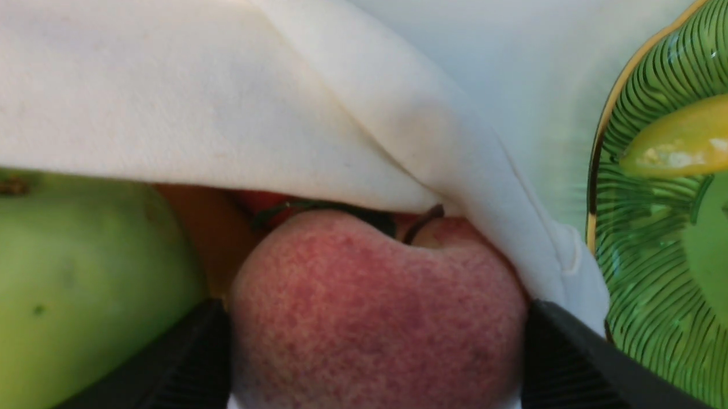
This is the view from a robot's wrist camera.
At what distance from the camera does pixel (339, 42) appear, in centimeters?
That's 12 cm.
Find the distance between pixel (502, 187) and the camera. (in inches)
5 in from the camera.
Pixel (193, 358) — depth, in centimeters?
I'd say 9 cm.
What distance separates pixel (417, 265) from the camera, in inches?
Approximately 4 in.
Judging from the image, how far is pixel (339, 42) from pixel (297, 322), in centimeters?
roughly 6 cm
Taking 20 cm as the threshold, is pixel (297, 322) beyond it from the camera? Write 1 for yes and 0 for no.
0
